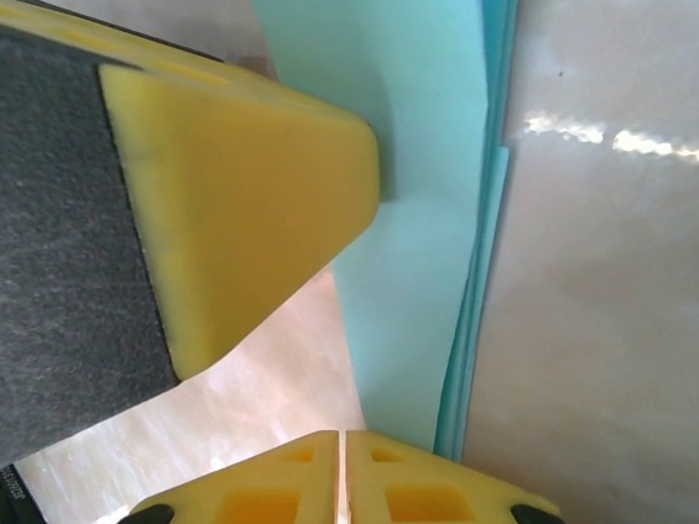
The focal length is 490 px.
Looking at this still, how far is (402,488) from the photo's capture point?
7.0cm

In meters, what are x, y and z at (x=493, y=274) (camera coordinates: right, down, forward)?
(0.021, 0.002, 0.071)

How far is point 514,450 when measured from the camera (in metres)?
0.073

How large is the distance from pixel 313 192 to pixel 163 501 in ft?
0.151

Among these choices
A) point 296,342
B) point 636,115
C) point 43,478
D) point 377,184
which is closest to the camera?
point 636,115

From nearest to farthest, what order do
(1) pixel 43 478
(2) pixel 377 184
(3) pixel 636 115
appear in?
1. (3) pixel 636 115
2. (2) pixel 377 184
3. (1) pixel 43 478

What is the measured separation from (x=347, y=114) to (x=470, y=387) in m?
0.046

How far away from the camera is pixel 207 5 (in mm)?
104

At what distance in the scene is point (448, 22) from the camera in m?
0.068

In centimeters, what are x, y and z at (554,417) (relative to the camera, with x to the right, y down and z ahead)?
(2.9, 2.2, 6.8)

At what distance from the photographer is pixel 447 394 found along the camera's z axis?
7.9 cm

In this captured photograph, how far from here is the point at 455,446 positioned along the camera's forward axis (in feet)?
0.262

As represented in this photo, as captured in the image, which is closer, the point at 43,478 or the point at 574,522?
the point at 574,522

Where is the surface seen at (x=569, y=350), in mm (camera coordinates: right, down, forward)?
(29, 12, 65)

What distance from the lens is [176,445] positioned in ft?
0.494

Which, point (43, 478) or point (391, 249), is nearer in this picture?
point (391, 249)

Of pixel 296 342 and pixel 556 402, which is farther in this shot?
pixel 296 342

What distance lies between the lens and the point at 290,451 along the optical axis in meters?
0.080

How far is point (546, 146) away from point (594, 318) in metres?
0.023

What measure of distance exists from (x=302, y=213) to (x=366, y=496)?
39 mm

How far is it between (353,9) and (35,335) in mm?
65

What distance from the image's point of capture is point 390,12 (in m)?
0.073
